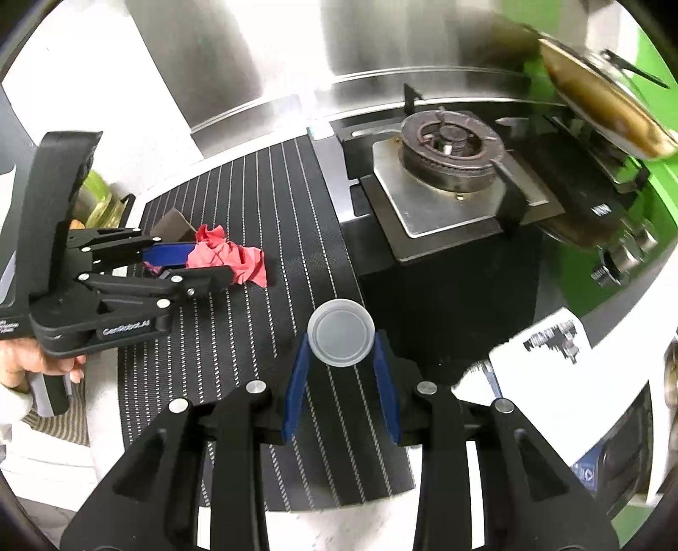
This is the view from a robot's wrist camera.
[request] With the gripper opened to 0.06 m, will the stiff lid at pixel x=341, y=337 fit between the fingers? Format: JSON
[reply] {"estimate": true}
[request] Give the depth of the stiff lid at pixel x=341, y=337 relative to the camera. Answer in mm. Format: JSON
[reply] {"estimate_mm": 122}
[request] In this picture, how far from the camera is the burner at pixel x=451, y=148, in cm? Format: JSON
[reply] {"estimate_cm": 23.2}
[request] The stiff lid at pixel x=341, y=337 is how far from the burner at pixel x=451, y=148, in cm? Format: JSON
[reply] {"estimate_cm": 22.8}
